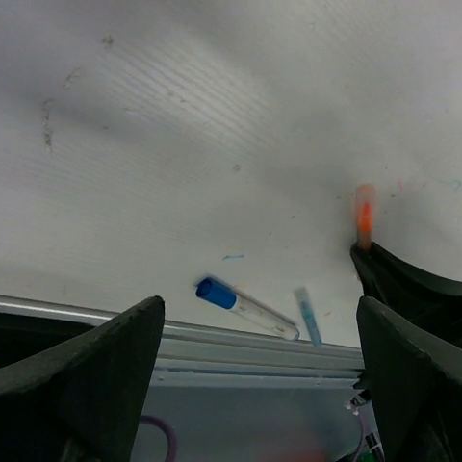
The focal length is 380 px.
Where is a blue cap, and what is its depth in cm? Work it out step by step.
Location: (213, 291)
Opposite edges: (199, 284), (236, 301)
Apparent size = √((236 - 199)² + (301 - 284)²) = 41 px
Actual size ≈ 3.3 cm
Depth = focal length × actual size / apparent size = 380 × 3.3 / 41 = 30.6 cm
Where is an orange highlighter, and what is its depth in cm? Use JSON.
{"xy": [364, 196], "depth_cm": 28.4}
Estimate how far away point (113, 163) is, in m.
0.194
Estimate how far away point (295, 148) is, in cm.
22.9
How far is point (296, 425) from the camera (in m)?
0.626
